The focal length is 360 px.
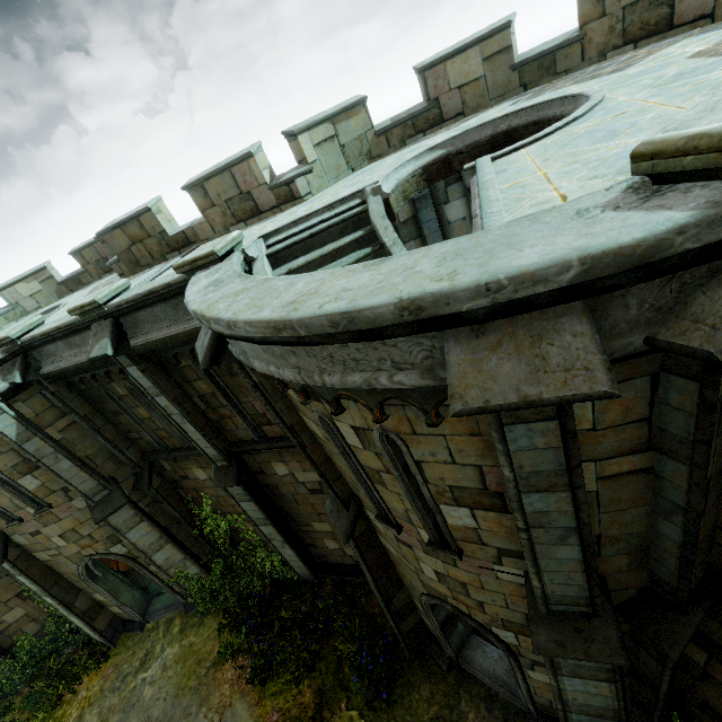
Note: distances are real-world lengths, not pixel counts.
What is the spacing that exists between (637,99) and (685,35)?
3.95 metres

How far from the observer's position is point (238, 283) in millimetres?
4254

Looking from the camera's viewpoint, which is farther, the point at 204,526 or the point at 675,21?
the point at 204,526

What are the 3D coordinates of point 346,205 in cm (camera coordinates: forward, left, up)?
(652, 25, 280)

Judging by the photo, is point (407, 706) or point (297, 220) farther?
point (407, 706)

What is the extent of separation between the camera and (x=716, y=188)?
178cm

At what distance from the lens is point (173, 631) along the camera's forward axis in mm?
12891

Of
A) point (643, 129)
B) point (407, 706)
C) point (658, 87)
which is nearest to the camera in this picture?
point (643, 129)

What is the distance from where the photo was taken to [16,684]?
13.2 meters

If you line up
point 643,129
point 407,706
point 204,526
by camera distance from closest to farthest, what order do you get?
point 643,129, point 407,706, point 204,526

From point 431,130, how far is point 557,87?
10.5 feet

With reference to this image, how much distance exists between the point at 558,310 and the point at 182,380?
850cm

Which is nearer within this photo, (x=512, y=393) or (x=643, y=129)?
(x=512, y=393)

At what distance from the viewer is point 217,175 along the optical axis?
8.92 m

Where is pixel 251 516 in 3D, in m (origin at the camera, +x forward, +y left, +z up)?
(10.69, 3.26, -4.59)

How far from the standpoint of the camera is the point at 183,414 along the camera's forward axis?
8680 mm

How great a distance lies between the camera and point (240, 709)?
10039 millimetres

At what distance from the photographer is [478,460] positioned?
360cm

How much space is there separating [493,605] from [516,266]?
5852mm

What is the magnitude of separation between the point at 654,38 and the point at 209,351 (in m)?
9.71

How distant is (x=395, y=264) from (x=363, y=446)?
2441 mm

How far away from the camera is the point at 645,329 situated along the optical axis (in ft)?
7.09

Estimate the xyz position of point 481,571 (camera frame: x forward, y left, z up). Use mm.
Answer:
(5211, -1734, -3037)
